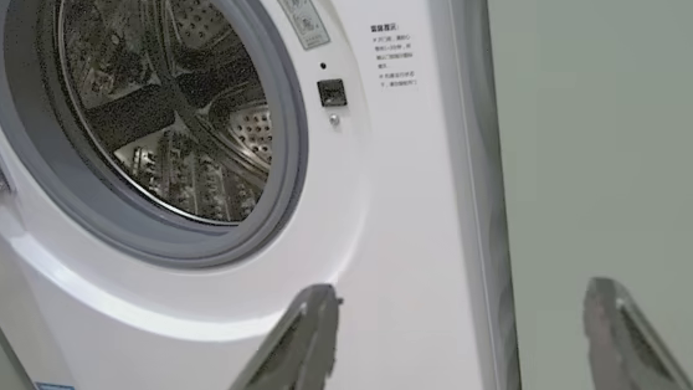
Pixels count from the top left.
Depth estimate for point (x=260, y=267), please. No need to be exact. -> 64 centimetres
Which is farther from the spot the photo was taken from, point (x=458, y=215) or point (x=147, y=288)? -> Point (x=147, y=288)
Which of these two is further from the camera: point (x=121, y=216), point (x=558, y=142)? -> Point (x=121, y=216)
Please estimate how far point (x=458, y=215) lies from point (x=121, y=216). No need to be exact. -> 38 centimetres
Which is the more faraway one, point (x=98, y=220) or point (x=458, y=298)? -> Point (x=98, y=220)
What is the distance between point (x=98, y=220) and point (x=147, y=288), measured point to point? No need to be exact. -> 9 centimetres
